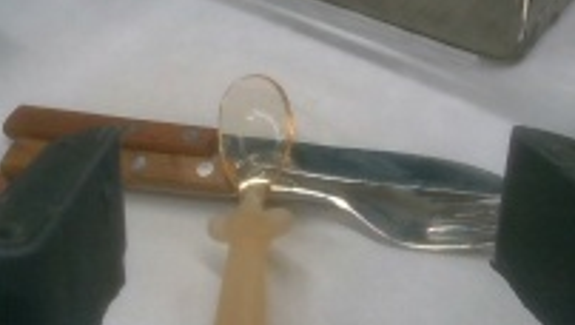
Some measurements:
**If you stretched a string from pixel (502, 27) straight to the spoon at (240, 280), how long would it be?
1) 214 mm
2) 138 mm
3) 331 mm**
2

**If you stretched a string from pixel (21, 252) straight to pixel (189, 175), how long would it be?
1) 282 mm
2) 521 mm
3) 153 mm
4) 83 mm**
3

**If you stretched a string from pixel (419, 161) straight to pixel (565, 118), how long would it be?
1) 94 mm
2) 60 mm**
2

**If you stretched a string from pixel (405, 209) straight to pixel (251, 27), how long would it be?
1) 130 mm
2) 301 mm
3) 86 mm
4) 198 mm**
1

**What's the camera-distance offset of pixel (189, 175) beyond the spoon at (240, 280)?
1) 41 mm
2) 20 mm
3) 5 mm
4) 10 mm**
1

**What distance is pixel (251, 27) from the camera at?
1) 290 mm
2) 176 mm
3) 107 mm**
1

